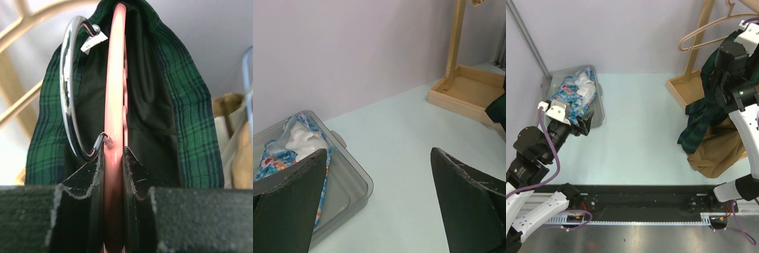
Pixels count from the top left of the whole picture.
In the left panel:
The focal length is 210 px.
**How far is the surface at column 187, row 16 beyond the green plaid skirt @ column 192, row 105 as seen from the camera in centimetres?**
9.5

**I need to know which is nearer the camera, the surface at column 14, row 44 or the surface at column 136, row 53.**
surface at column 136, row 53

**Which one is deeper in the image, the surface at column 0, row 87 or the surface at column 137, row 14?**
surface at column 0, row 87

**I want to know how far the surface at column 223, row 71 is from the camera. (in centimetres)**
36.5

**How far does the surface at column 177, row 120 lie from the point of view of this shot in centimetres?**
22.6

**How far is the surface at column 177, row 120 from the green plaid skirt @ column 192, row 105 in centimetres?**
2.3

